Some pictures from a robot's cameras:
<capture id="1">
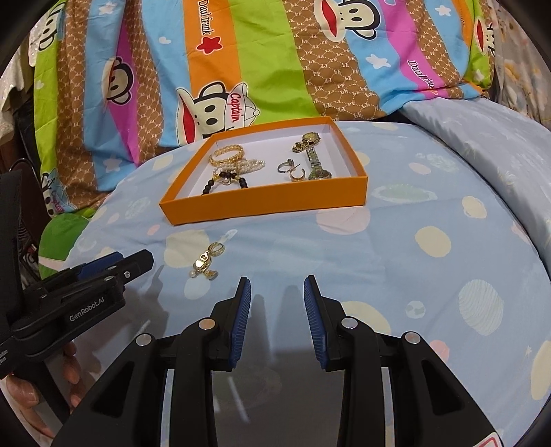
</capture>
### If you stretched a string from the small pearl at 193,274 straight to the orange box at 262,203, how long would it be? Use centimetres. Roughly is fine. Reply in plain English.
Around 9 cm.

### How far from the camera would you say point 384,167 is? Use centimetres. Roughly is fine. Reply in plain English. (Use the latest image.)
Roughly 23 cm.

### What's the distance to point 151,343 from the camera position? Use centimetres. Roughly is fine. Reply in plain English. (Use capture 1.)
The camera is 6 cm from point 151,343.

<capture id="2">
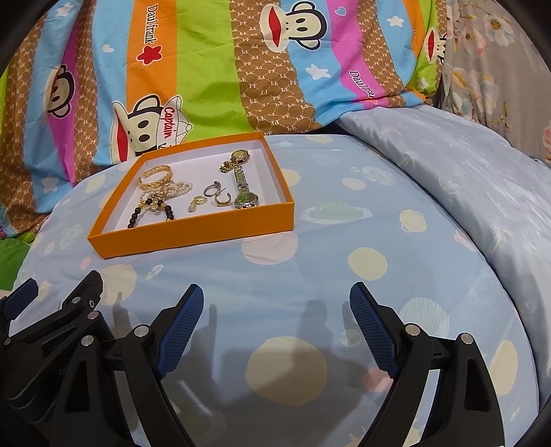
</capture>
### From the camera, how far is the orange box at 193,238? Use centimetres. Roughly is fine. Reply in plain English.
About 18 cm from the camera.

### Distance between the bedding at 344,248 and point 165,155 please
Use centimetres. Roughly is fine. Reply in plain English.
The distance is about 31 cm.

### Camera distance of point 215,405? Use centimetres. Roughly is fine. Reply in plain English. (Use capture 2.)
It's 9 cm away.

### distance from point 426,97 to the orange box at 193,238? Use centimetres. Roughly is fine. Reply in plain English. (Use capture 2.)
Somewhere around 102 cm.

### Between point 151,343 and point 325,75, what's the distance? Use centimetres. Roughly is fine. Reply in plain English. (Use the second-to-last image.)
Roughly 55 cm in a straight line.

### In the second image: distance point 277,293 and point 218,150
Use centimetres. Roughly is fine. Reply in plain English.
Straight line: 27 cm.

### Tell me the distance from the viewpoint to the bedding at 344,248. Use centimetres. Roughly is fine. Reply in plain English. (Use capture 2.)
18 cm from the camera.

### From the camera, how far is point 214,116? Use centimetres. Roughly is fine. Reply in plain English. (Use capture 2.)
41 cm, roughly.

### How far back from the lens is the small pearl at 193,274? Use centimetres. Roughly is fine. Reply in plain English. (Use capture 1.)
Roughly 17 cm from the viewpoint.

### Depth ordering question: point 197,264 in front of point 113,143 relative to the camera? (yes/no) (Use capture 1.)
yes

